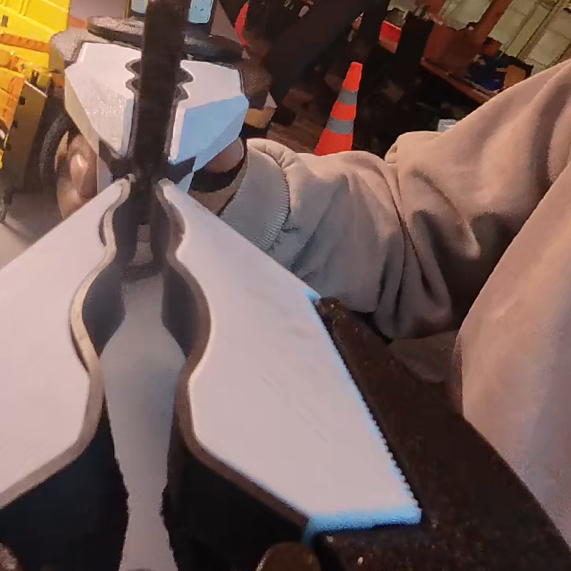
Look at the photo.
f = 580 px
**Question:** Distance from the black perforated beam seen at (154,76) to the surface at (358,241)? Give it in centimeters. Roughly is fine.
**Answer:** 30 centimeters.

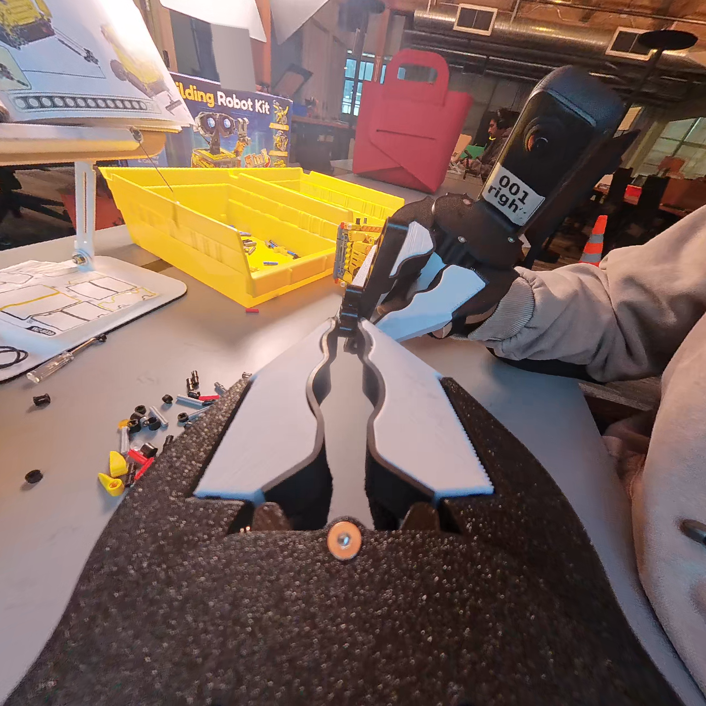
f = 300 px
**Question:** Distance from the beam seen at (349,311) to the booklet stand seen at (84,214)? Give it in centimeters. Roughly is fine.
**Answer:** 38 centimeters.

